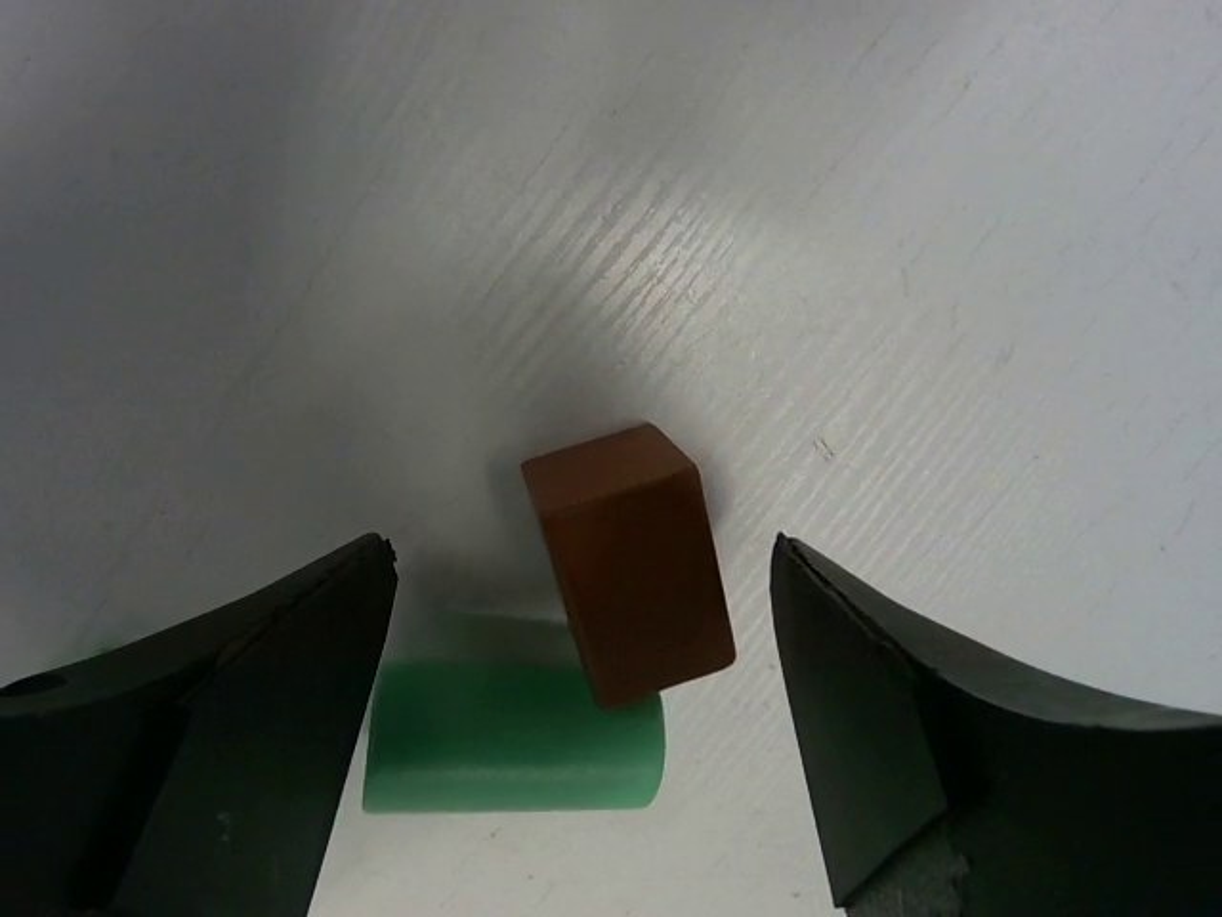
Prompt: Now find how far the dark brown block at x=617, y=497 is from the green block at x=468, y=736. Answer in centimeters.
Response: 6

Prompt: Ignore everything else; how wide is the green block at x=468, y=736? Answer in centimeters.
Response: 3

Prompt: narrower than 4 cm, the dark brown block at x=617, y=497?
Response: Yes

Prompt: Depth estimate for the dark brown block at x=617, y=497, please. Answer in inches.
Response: 5

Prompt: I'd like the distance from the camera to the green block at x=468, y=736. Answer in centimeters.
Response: 15

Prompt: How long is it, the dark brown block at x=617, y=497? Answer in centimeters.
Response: 5

